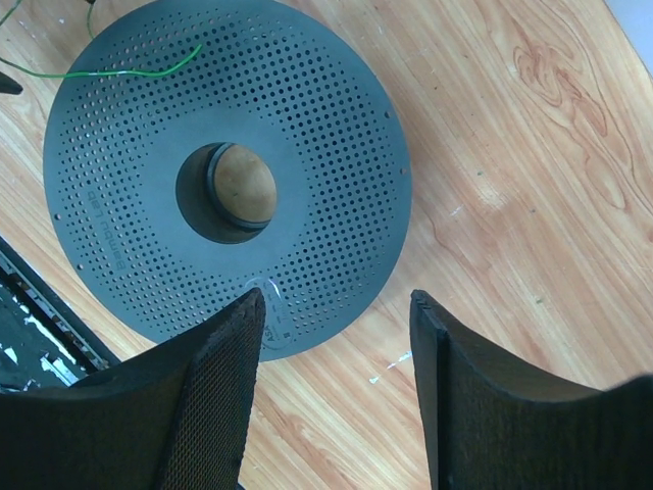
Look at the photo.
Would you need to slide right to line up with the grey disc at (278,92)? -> No
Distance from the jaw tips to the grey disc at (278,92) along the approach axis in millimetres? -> About 120 mm.
